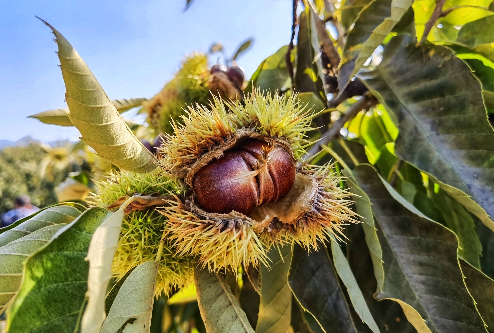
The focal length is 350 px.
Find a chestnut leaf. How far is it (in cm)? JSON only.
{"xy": [99, 114], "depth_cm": 15.0}
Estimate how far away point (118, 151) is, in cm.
16.1
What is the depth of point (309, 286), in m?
0.204
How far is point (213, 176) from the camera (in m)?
0.174
